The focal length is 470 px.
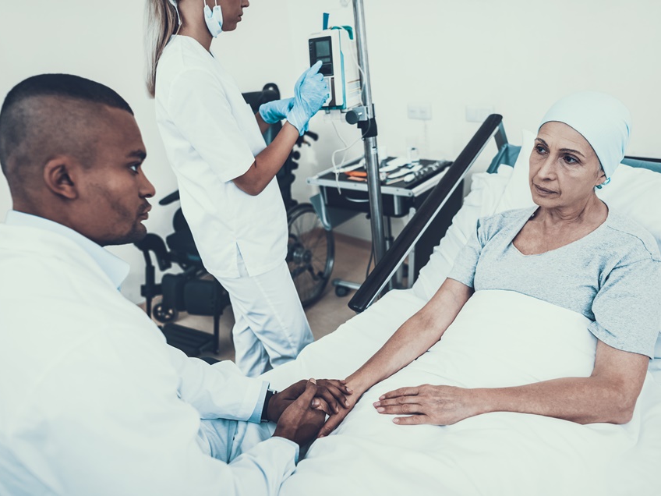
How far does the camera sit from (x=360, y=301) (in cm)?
133

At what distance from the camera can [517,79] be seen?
84.4 inches

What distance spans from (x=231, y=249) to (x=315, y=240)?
1.93m

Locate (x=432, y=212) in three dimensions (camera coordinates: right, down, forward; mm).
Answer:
(345, -120, 1578)

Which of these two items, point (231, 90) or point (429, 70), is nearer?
point (231, 90)

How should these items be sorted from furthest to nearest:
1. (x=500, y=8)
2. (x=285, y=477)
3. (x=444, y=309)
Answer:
(x=500, y=8) > (x=444, y=309) > (x=285, y=477)

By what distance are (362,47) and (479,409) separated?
1.16m

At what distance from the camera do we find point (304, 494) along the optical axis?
809 mm

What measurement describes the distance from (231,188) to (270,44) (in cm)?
208

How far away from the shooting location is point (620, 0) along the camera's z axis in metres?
1.75

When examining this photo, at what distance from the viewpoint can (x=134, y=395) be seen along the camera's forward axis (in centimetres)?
64

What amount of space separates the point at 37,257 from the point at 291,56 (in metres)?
2.97

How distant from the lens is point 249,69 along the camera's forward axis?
3.10m

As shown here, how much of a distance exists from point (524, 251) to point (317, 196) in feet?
4.92

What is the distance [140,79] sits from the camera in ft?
8.82

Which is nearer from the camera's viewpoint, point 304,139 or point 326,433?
point 326,433

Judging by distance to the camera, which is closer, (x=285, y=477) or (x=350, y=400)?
(x=285, y=477)

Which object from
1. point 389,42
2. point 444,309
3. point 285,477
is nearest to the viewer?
point 285,477

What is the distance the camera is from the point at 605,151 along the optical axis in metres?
1.09

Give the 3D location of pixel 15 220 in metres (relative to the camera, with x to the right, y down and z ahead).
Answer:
(-0.46, -0.04, 0.70)

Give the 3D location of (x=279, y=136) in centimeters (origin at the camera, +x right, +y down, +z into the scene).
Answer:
(-16, -35, 148)

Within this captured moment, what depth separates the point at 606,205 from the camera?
1.20 m

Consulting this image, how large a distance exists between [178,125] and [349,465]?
102 centimetres
